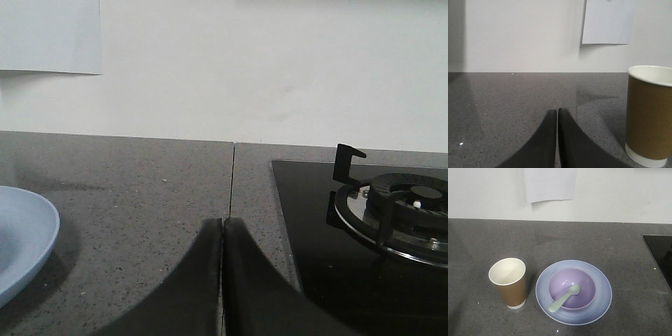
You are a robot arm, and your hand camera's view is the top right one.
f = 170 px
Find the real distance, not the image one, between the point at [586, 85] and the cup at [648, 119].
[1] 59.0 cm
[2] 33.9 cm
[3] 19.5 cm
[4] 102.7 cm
2
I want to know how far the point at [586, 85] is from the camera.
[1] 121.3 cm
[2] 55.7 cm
2
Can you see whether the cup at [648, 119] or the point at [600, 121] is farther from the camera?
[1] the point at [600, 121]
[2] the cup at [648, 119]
1
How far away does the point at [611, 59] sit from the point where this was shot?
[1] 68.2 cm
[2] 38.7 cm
1
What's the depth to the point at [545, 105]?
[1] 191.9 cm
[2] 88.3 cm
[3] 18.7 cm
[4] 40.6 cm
4
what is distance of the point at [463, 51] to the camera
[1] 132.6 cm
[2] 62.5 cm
2
